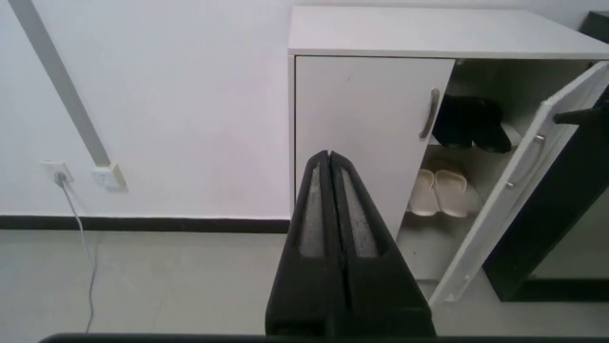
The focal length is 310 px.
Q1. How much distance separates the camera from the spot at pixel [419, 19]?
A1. about 60.3 cm

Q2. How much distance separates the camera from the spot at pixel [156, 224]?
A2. about 114.0 cm

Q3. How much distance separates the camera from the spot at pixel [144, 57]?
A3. about 75.6 cm

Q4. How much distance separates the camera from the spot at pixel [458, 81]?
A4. about 80.3 cm

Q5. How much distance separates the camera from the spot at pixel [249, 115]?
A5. about 86.1 cm

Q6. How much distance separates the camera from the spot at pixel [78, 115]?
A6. about 83.8 cm

